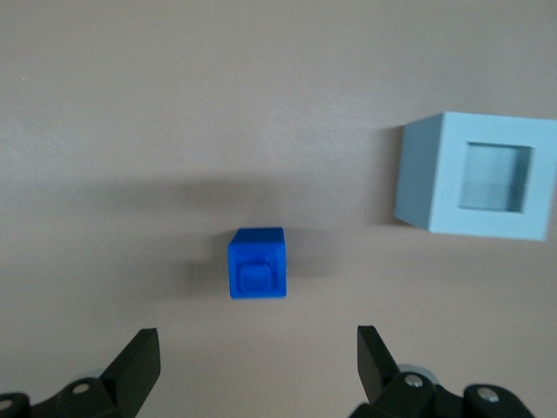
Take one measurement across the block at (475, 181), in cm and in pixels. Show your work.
True size ≈ 9.0 cm
Edges: (472, 234), (481, 114)
Size in the image = √((481 - 472)² + (234 - 114)²) = 120 px
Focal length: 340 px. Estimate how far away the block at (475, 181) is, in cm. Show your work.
Distance from the camera = focal length · true size / size in the image = 340 · 9.0 / 120 = 25.5 cm
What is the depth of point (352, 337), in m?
0.347
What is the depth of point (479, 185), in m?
0.260
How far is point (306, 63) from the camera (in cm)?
31.3
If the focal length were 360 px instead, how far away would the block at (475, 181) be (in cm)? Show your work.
Distance from the camera = focal length · true size / size in the image = 360 · 9.0 / 120 = 27.0 cm
